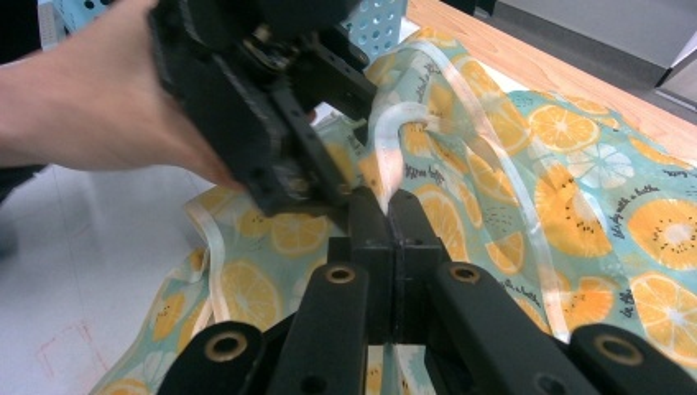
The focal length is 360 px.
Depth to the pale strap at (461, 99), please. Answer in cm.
Approximately 16.7 cm.

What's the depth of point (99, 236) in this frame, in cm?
Approximately 25.3 cm.

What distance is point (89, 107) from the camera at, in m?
Approximately 0.130 m.

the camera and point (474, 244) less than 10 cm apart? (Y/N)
N.

